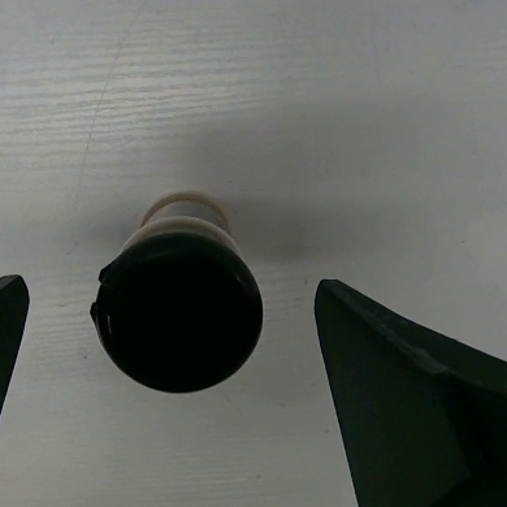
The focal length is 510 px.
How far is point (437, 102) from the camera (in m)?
0.211
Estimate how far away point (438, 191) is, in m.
0.218
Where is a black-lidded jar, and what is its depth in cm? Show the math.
Location: (176, 312)
Edge pixels: (97, 333), (246, 265)
Size in the image = sqrt((246 - 97)^2 + (333 - 265)^2) = 164 px
Actual size ≈ 3.8 cm
Distance = focal length * actual size / size in the image = 510 * 3.8 / 164 = 11.8 cm
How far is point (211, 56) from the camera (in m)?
0.207
